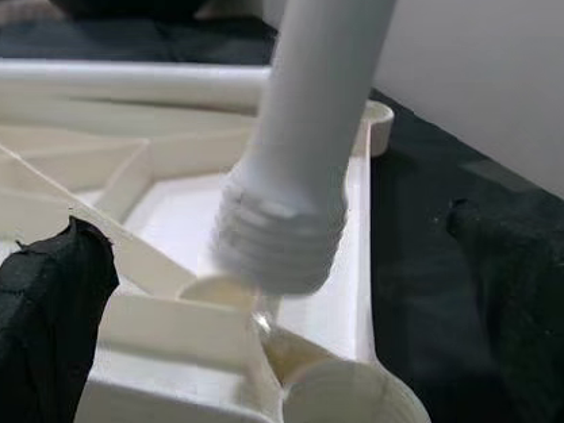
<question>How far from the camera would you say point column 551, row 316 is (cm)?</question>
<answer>About 7.9 cm.</answer>
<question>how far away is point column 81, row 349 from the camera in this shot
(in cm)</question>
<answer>Around 8.7 cm.</answer>
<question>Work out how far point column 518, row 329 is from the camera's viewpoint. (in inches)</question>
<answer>3.4 in, roughly.</answer>
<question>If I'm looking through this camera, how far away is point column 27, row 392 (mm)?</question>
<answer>Looks like 68 mm.</answer>
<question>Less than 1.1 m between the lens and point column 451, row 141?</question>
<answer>Yes</answer>
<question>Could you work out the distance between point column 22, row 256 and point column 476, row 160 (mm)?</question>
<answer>Roughly 487 mm.</answer>
